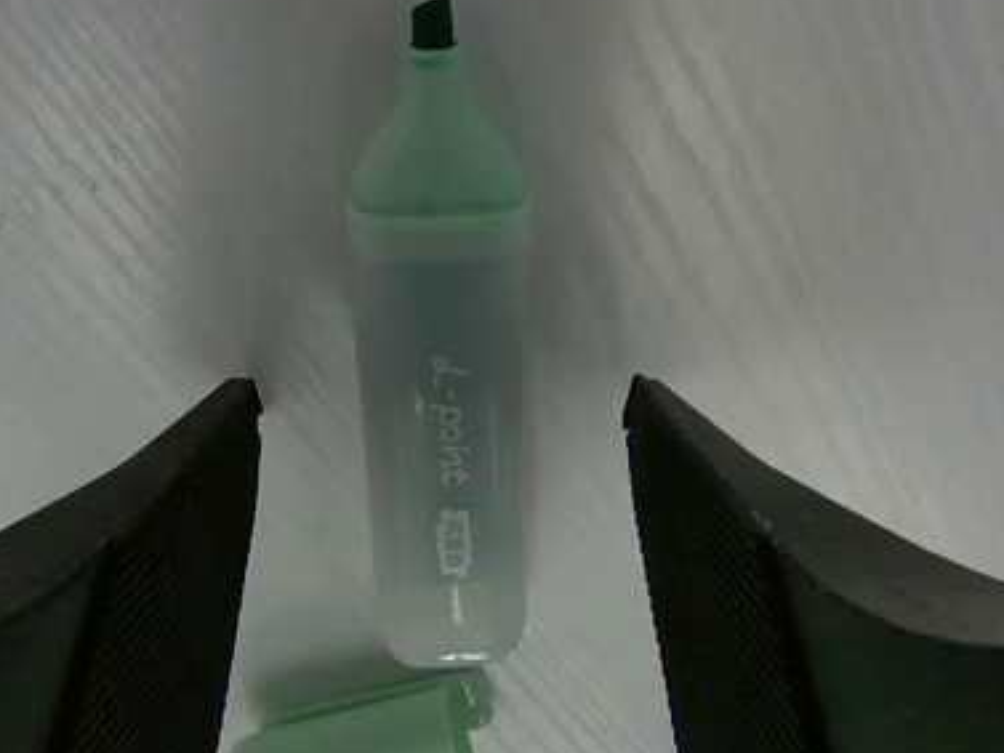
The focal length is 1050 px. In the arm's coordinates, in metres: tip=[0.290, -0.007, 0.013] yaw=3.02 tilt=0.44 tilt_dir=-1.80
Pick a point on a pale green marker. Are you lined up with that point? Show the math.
Pale green marker: at (438, 187)
Where the gripper would land: (439, 403)
Offset right in the picture ~ 0.001 m
Offset up in the picture ~ 0.034 m
Picture right, in the arm's axes = (cos(yaw), sin(yaw)) = (cos(3.02), sin(3.02)) = (-0.993, 0.121)
Picture up, in the arm's axes = (-sin(yaw), cos(yaw)) = (-0.121, -0.993)
Move = offset right * picture right + offset up * picture up = 0.001 * (-0.993, 0.121) + 0.034 * (-0.121, -0.993) = (-0.005, -0.034) m
New position = tip + move = (0.290, -0.007) + (-0.005, -0.034) = (0.285, -0.041) m
Length of the move = sqrt((-0.005)**2 + (-0.034)**2) = 0.034 m
Lined up (within 0.02 m)? 0.034 >= 0.02, so no
